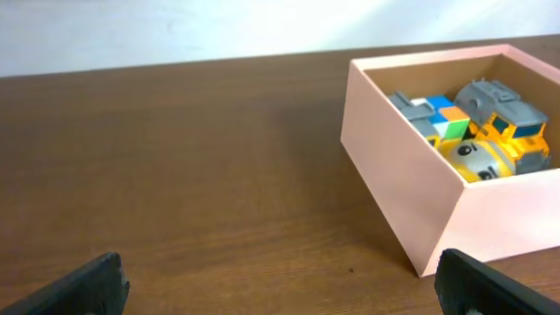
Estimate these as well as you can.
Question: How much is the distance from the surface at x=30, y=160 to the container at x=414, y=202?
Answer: ~41.8 cm.

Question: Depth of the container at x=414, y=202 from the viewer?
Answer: ~25.3 cm.

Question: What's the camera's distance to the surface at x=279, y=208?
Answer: ~31.7 cm.

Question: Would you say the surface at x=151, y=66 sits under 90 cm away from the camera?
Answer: Yes.

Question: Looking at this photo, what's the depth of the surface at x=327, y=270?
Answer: ~26.6 cm.

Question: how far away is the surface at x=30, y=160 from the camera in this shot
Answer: ~38.2 cm.

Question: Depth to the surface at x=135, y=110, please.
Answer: ~46.3 cm.

